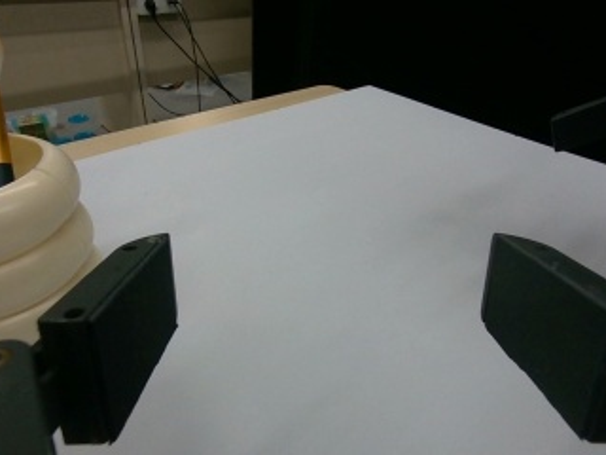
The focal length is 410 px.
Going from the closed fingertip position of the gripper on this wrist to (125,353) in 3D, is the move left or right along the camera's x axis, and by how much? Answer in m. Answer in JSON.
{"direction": "left", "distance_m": 0.040}

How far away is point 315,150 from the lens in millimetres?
470

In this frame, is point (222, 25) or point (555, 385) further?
point (222, 25)

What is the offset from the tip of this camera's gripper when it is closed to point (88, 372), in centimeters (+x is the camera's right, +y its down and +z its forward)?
(-4.2, 1.6, -4.9)

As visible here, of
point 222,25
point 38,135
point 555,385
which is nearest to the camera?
point 555,385

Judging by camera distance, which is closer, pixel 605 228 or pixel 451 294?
pixel 451 294

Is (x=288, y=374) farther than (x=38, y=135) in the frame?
No

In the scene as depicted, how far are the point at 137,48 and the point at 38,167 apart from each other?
156.4 cm

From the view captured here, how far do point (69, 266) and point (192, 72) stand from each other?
1.699 metres

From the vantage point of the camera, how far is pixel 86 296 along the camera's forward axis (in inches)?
2.73

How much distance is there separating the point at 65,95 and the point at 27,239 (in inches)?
61.85

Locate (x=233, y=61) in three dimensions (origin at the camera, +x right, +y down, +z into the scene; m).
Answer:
(-0.311, -0.744, 1.838)

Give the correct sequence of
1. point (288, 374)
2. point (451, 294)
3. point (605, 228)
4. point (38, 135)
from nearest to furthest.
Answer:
point (288, 374), point (451, 294), point (605, 228), point (38, 135)

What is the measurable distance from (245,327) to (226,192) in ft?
0.536

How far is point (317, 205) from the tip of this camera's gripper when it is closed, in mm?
265

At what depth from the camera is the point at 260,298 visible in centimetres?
27.8

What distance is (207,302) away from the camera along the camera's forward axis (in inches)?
10.68

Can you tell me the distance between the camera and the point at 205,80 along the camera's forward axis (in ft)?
5.908

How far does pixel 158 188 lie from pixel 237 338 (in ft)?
0.638

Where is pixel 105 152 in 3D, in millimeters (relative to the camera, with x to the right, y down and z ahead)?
(-233, -88, 478)

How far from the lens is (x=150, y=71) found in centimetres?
162.7

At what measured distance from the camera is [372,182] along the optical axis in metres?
0.418

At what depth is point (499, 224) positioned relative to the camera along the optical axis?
0.370 meters

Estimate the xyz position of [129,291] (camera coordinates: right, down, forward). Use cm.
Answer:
(-3.2, 1.2, 7.5)

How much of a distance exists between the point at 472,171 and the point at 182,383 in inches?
14.55

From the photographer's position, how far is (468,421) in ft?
0.707

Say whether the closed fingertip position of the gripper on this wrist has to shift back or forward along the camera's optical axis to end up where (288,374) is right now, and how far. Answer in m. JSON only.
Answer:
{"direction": "forward", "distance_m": 0.118}
